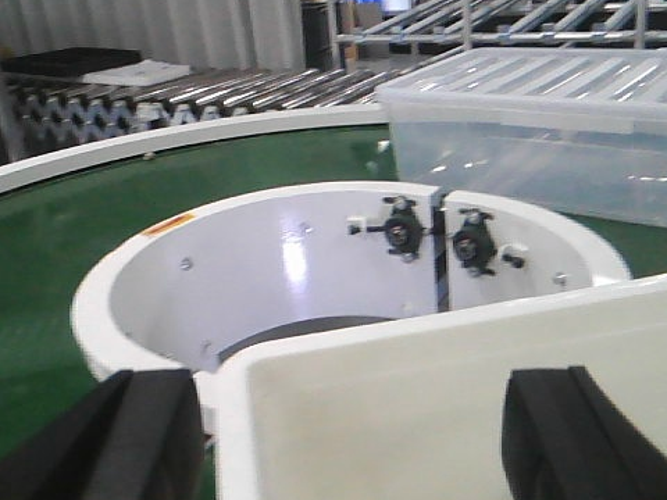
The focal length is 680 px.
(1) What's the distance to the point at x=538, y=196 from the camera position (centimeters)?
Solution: 102.6cm.
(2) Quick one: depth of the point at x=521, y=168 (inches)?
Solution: That's 40.2in.
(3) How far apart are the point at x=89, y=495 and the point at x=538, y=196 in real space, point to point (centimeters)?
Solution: The distance is about 99.9cm.
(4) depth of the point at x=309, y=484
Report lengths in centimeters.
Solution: The point at x=309, y=484 sits about 35.1cm away.
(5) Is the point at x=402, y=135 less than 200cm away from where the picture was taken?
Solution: yes
